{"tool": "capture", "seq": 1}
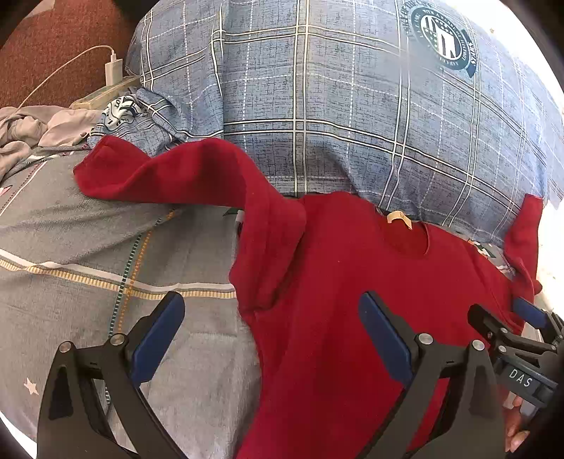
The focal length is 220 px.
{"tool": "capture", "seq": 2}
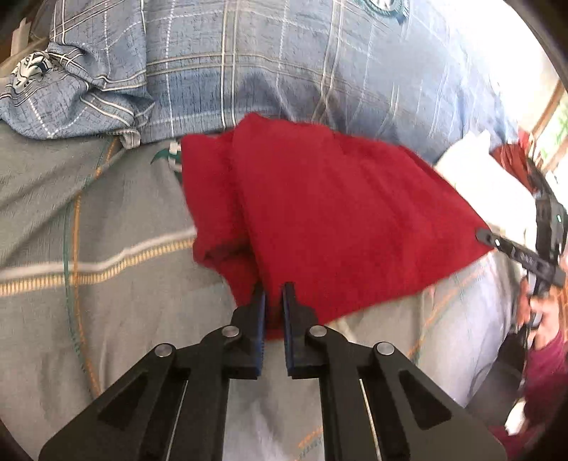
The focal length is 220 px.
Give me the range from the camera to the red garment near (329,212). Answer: 190 millimeters.
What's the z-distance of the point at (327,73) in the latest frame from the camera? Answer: Close to 254 millimeters.
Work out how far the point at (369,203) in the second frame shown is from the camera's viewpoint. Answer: Roughly 214 millimeters from the viewpoint.
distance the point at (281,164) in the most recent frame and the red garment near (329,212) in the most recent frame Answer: Somewhere around 65 millimeters.
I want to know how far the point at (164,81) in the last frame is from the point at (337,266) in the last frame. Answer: Close to 296 millimeters.
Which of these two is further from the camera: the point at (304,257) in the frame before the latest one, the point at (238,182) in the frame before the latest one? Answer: the point at (304,257) in the frame before the latest one
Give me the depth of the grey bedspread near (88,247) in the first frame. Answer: 151 millimeters from the camera.
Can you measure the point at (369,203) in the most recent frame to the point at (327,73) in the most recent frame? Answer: That's roughly 212 millimeters.
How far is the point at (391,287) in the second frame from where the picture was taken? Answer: 179 millimeters from the camera.
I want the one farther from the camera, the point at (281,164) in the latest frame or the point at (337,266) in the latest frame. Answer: The point at (281,164) in the latest frame is more distant.
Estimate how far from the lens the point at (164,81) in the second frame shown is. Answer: The depth is 204 millimeters.
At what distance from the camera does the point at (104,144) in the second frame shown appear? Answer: 173 millimeters.
